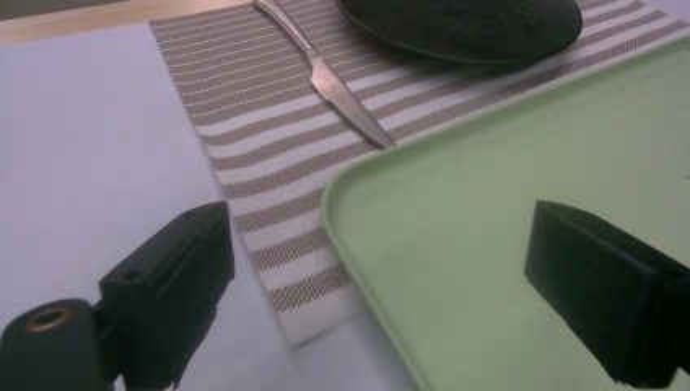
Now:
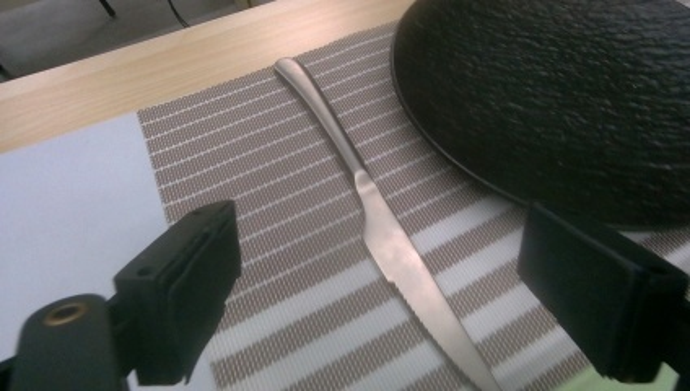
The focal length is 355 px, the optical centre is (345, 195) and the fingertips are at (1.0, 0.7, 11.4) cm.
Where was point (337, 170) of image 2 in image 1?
[301, 61]
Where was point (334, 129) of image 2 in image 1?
[294, 30]
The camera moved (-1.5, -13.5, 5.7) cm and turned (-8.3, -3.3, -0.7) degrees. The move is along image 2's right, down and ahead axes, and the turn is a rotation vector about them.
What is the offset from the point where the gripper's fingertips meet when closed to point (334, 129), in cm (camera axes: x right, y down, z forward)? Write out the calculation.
Match in image 1: (294, 30)
Lens distortion: small
Corrected for the turn = (294, 30) rotated by (8.3, 3.3, 0.7) degrees = (314, -37)
Disparity in y = -37 − 129 = -166 px
Pixels from centre = -37 − 195 = -232 px
Depth = (focal length × move down − pixels from centre × move ahead) ÷ disparity = (355 × (-13.5) − (-232) × 5.7) ÷ (-166) = (-4792.5 − (-1322.4)) ÷ (-166) = -3470.1 ÷ (-166) = 20.9 cm
Right of the camera = (x − centre x) × depth ÷ focal length = (334 − 345) × 20.9 ÷ 355 = -0.6 cm
Down from the camera = (y − centre y) × depth ÷ focal length = (129 − 195) × 20.9 ÷ 355 = -3.9 cm
From the fingertips = (right, down, depth) − fingertips = (-0.6, -3.9, 20.9) − (1.0, 0.7, 11.4) = (-1.6, -4.6, 9.5) cm
If I closed now, would that point be between the fingertips? no
